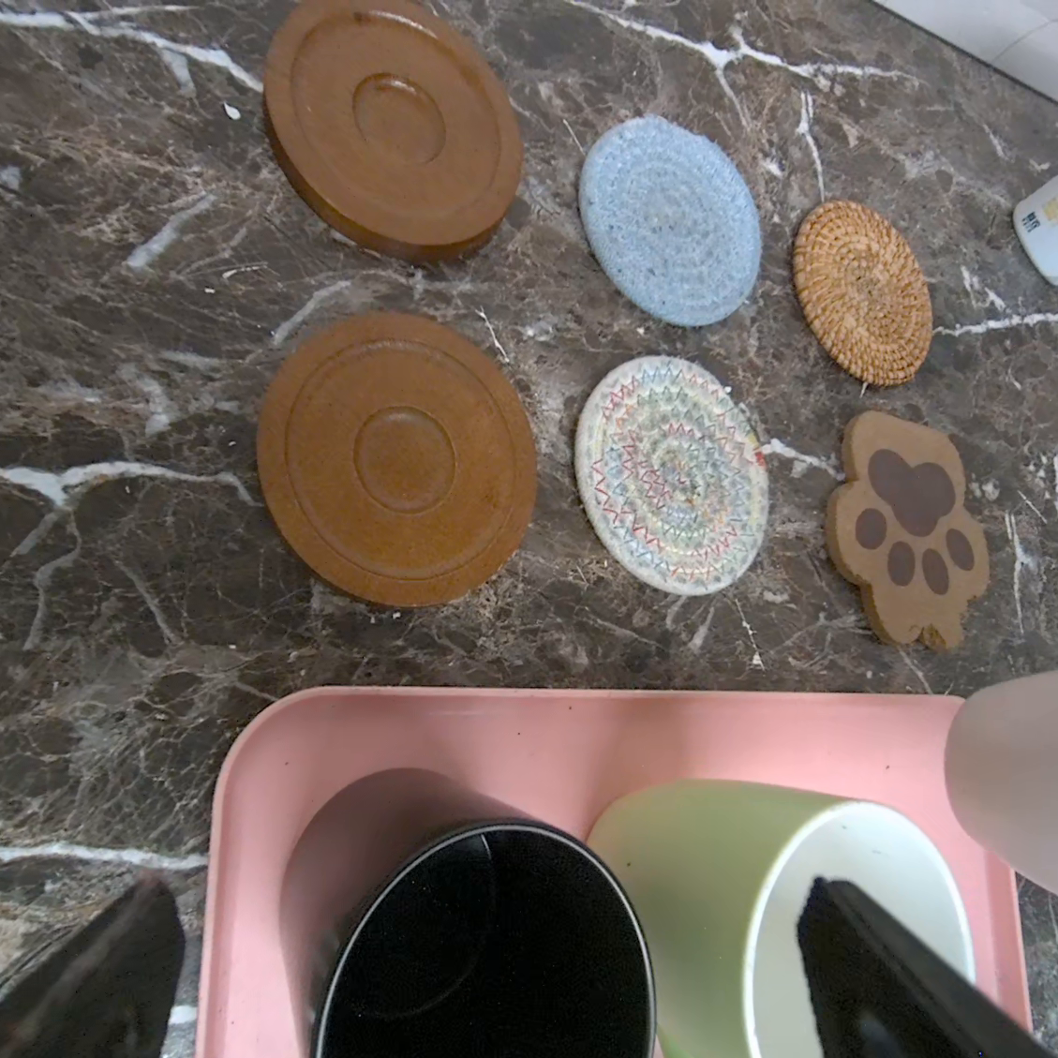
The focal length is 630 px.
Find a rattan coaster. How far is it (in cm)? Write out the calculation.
Location: (859, 278)
Endpoints: (827, 203), (899, 383)
Apparent size = √((899 - 827)² + (383 - 203)²) = 194 px
Real size ≈ 10.7 cm
Distance = focal length × real size / apparent size = 630 × 10.7 / 194 = 34.7 cm
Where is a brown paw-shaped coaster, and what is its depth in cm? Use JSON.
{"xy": [903, 532], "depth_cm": 34.3}
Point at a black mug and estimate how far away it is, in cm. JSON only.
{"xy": [466, 954], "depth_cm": 22.1}
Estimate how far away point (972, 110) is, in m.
0.450
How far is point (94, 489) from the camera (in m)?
0.211
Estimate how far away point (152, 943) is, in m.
0.087
